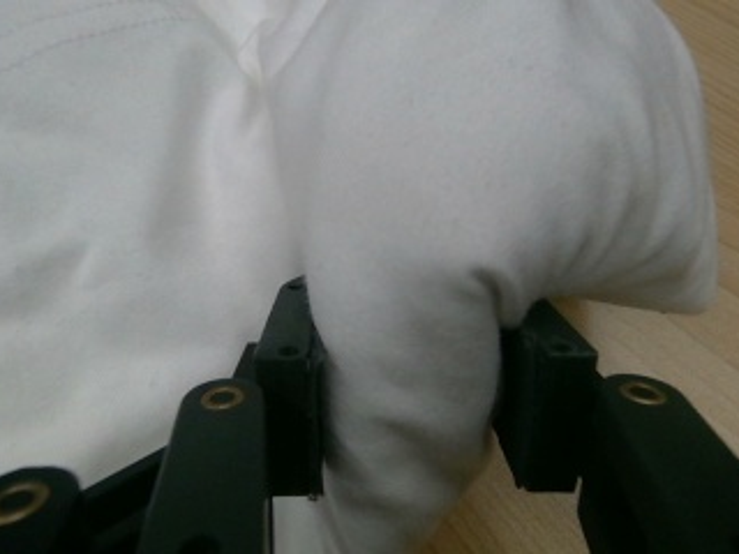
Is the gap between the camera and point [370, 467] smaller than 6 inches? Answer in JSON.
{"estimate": true}

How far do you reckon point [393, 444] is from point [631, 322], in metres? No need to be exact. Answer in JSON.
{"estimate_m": 0.09}

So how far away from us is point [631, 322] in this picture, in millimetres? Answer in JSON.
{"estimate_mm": 139}

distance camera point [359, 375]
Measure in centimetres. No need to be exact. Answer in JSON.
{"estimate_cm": 8}

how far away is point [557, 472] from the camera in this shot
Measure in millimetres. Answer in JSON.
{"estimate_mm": 78}

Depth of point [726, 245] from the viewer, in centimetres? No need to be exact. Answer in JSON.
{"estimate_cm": 15}

